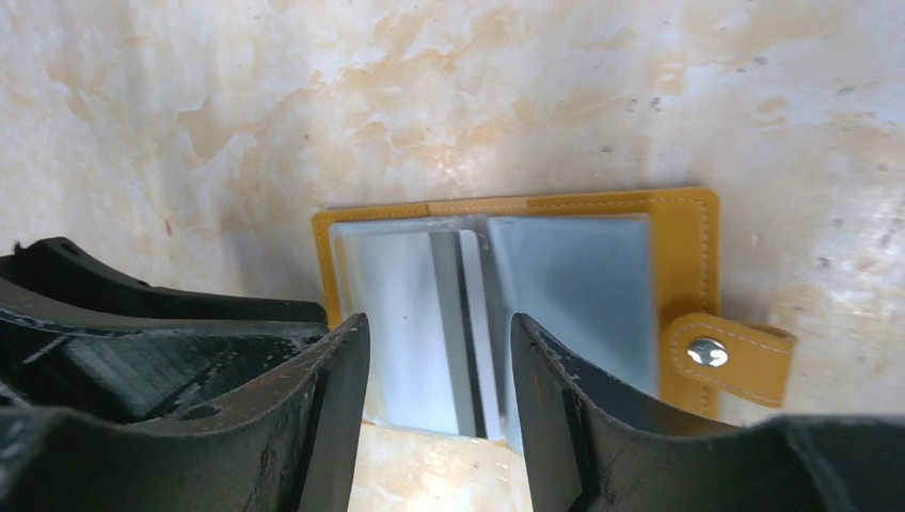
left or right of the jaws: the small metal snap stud right
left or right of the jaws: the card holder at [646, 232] right
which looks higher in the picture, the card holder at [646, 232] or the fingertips the card holder at [646, 232]
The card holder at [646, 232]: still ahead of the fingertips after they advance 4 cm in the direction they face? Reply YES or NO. NO
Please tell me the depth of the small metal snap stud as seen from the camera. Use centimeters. around 13.7 cm
